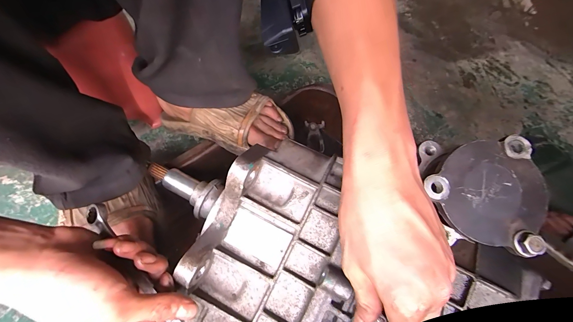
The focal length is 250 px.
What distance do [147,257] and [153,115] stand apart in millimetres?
356

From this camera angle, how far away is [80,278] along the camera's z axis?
0.164 m

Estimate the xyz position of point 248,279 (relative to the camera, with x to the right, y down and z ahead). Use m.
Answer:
(-0.035, 0.111, 0.236)

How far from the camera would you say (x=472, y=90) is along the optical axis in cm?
60.5

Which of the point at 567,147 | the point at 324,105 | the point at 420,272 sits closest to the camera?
the point at 420,272

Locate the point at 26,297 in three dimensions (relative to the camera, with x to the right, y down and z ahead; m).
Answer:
(-0.165, 0.086, 0.159)

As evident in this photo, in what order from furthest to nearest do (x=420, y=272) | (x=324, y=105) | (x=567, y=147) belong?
(x=567, y=147), (x=324, y=105), (x=420, y=272)

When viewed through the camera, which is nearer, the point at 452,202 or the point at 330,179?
the point at 452,202

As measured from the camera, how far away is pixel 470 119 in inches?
21.93

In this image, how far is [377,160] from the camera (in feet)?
0.535

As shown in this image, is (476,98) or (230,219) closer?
(230,219)

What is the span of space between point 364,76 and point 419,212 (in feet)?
0.310

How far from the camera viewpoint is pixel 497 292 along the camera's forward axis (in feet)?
0.725

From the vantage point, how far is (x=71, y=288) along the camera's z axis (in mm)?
162

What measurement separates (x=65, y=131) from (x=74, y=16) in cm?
20.7

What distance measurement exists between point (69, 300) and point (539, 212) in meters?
0.326

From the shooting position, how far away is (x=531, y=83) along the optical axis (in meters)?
0.651

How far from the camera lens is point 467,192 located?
7.22 inches

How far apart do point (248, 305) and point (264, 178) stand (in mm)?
119

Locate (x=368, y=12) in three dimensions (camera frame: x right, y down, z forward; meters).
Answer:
(0.057, -0.103, 0.174)

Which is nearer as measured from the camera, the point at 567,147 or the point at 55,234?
the point at 55,234

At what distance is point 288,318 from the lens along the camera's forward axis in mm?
227

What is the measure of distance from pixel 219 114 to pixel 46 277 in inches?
9.26
